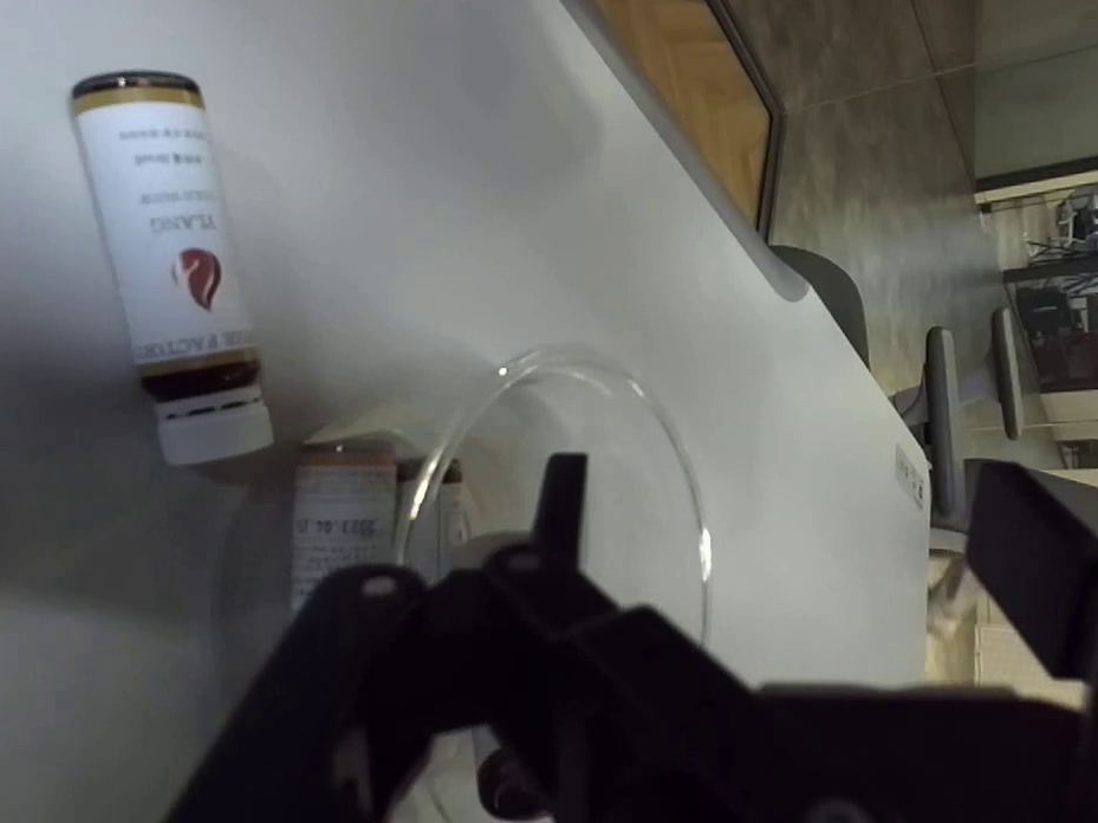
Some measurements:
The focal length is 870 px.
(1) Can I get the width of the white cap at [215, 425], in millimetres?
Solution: ~14 millimetres
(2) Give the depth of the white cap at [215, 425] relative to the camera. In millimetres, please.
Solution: ~185 millimetres
